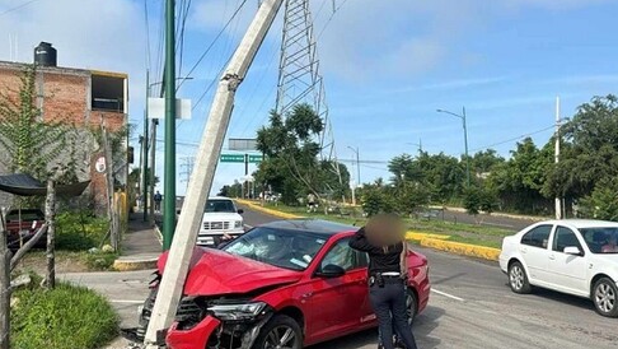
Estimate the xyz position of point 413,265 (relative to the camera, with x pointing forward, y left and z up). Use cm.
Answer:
(857, -143, -124)

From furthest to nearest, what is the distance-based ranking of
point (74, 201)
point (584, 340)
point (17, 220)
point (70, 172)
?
point (74, 201), point (70, 172), point (17, 220), point (584, 340)

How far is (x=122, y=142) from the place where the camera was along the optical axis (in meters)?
34.1

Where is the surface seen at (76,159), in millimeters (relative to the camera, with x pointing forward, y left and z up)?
(27422, 10033, 637)

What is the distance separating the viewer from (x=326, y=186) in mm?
46363

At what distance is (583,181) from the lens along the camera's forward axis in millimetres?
42806

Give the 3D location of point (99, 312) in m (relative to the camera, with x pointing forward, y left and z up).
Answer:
(8.15, 2.67, -1.76)

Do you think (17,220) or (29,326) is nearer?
(29,326)

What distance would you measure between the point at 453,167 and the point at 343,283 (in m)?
67.3

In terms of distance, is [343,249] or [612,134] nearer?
[343,249]

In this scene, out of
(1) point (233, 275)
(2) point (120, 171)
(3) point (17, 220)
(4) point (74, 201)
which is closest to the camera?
(1) point (233, 275)

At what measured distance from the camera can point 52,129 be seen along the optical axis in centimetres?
2264

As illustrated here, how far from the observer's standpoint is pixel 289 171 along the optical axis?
49863 millimetres

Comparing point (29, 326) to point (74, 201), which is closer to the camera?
point (29, 326)

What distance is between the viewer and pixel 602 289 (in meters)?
9.90

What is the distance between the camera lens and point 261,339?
622 cm

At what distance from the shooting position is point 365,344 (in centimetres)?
773

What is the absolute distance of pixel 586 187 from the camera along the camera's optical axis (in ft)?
144

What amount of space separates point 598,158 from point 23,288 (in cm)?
4090

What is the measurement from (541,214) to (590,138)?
33.2 ft

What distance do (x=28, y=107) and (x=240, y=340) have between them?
1683 cm

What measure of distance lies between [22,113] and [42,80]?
13.7m

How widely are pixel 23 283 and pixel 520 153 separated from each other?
168 feet
